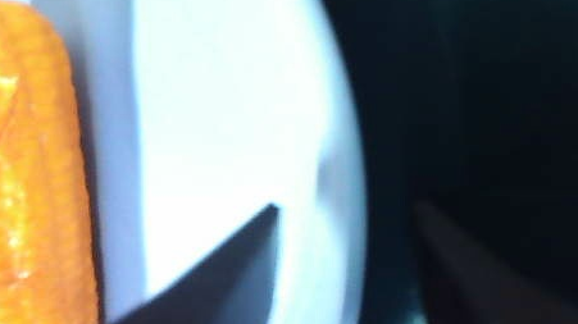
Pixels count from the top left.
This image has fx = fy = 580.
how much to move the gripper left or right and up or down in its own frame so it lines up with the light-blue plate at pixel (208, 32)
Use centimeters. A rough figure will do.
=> left: 4 and up: 3
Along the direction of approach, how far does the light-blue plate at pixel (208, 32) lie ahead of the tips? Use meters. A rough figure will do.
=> 0.04
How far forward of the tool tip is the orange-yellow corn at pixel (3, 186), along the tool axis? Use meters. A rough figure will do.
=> 0.02
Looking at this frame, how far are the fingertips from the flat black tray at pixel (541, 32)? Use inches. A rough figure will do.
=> 2
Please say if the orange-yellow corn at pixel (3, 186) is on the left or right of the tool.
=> left
